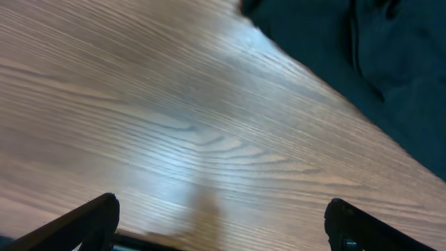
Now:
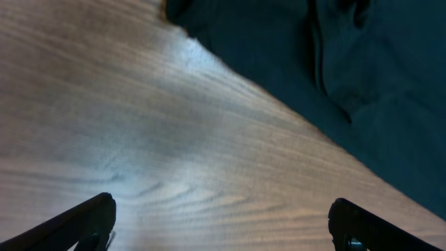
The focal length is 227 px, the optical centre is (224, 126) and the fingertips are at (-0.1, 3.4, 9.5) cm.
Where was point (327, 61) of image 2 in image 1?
[363, 47]
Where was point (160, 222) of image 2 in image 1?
[217, 168]
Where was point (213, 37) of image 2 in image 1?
[272, 27]
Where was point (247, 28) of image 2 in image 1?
[299, 21]
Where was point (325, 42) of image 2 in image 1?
[361, 31]
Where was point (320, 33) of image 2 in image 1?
[357, 24]
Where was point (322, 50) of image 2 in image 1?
[358, 38]
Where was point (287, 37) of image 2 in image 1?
[330, 28]
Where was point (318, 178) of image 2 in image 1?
[351, 150]
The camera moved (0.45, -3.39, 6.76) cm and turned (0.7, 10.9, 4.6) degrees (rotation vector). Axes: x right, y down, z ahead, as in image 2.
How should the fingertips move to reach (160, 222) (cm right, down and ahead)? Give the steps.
Same point in image 1: (217, 168)
Lens distortion: small
Without the rotation = (217, 168) rotated by (-0.7, -10.9, -4.6) degrees = (177, 174)
Parallax in y = 174 - 222 = -48 px
Pixels from centre = 174 - 126 = 48 px
Depth = (focal length · move down - pixels from centre · move ahead) / parallax = (227 · (-3.39) - 48 · 6.76) / (-48) = (-769.53 - 324.48) / (-48) = -1094.01 / (-48) = 22.8 cm
Right of the camera = (x - centre x) · depth / focal length = (160 - 224) · 22.8 / 227 = -6.4 cm
Down from the camera = (y - centre y) · depth / focal length = (222 - 126) · 22.8 / 227 = 9.6 cm
Offset = (right, down, depth) - fingertips = (-6.4, 9.6, 22.8) - (-0.1, 3.4, 9.5) = (-6.3, 6.2, 13.3) cm
Would the fingertips close on that exact spot? no
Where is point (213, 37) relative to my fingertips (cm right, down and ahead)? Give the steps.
Same point in image 1: (272, 27)
Lens distortion: small
Without the rotation = (272, 27) rotated by (-0.7, -10.9, -4.6) degrees = (220, 30)
Parallax in x = 220 - 213 = 7 px, too small to triangulate
Estimated depth ≈ 17.6 cm
Right of the camera = (x - centre x) · depth / focal length = (213 - 224) · 17.6 / 227 = -0.9 cm
Down from the camera = (y - centre y) · depth / focal length = (37 - 126) · 17.6 / 227 = -6.9 cm
Offset = (right, down, depth) - fingertips = (-0.9, -6.9, 17.6) - (-0.1, 3.4, 9.5) = (-0.8, -10.3, 8.1) cm
Would the fingertips close on that exact spot? no
